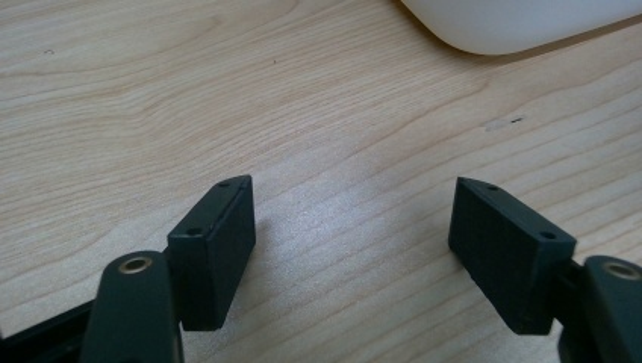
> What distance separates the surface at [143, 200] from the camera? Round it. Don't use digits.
Twelve centimetres.
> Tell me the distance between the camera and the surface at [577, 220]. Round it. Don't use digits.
Eleven centimetres.
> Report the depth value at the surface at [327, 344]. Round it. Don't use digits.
Nine centimetres.
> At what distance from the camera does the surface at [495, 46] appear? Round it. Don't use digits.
Fourteen centimetres.
